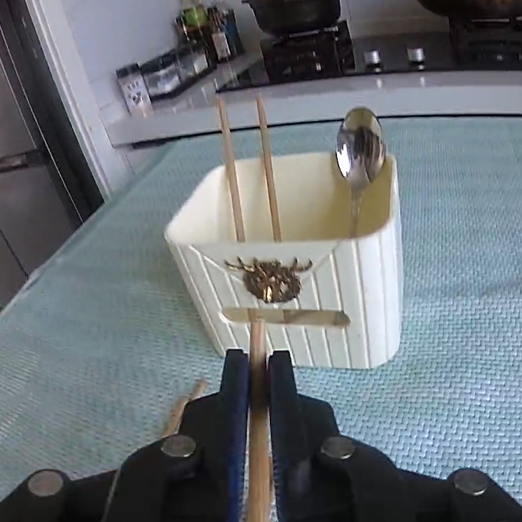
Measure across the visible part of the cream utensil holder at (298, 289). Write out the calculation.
Real size ≈ 15.4 cm
Opposite edges: (174, 260), (400, 260)
Size in the image = 400 - 174 = 226 px
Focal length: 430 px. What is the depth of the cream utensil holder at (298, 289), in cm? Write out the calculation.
Depth = focal length * real size / size in the image = 430 * 15.4 / 226 = 29.3 cm
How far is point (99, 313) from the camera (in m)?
0.461
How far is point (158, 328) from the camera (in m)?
0.421
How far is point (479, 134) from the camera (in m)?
0.581
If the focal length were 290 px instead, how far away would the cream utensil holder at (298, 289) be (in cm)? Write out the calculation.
Depth = focal length * real size / size in the image = 290 * 15.4 / 226 = 19.8 cm
